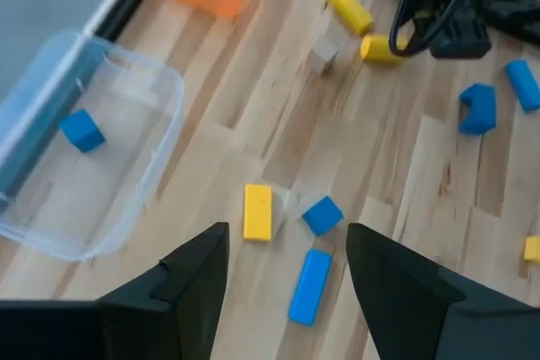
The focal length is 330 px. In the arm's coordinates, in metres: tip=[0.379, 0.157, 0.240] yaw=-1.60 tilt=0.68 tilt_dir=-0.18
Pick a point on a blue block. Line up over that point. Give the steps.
Blue block: pixel (309, 289)
Where the gripper would land: (245, 274)
Offset right in the image ≈ 0.065 m
Offset up in the image ≈ -0.015 m
Image right, in the arm's axes = (cos(yaw), sin(yaw)) = (cos(-1.60), sin(-1.60)) = (-0.029, -1.000)
Image up, in the arm's axes = (-sin(yaw), cos(yaw)) = (1.000, -0.029)
Move = offset right × image right + offset up × image up = 0.065 × (-0.029, -1.000) + (-0.015) × (1.000, -0.029) = (-0.017, -0.065) m
Goal = tip + move = (0.379, 0.157) + (-0.017, -0.065) = (0.362, 0.092) m
Length of the move = √((-0.017)² + (-0.065)²) = 0.067 m
Already lined up (within 0.02 m)? 0.067 ≥ 0.02, so no
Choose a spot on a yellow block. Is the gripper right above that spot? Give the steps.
Yellow block: pixel (258, 194)
Where the gripper would land: (245, 274)
Offset right in the image ≈ 0.012 m
Offset up in the image ≈ 0.085 m
Image right, in the arm's axes = (cos(yaw), sin(yaw)) = (cos(-1.60), sin(-1.60)) = (-0.029, -1.000)
Image up, in the arm's axes = (-sin(yaw), cos(yaw)) = (1.000, -0.029)
Move = offset right × image right + offset up × image up = 0.012 × (-0.029, -1.000) + 0.085 × (1.000, -0.029) = (0.085, -0.014) m
Goal = tip + move = (0.379, 0.157) + (0.085, -0.014) = (0.464, 0.143) m
Length of the move = √(0.085² + (-0.014)²) = 0.086 m
Lined up (within 0.02 m)? 0.086 ≥ 0.02, so no
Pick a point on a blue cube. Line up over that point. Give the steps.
Blue cube: pixel (85, 136)
Where the gripper would land: (245, 274)
Offset right in the image ≈ -0.171 m
Offset up in the image ≈ 0.133 m
Image right, in the arm's axes = (cos(yaw), sin(yaw)) = (cos(-1.60), sin(-1.60)) = (-0.029, -1.000)
Image up, in the arm's axes = (-sin(yaw), cos(yaw)) = (1.000, -0.029)
Move = offset right × image right + offset up × image up = -0.171 × (-0.029, -1.000) + 0.133 × (1.000, -0.029) = (0.138, 0.167) m
Goal = tip + move = (0.379, 0.157) + (0.138, 0.167) = (0.517, 0.324) m
Length of the move = √(0.138² + 0.167²) = 0.217 m
Already lined up (within 0.02 m)? 0.217 ≥ 0.02, so no
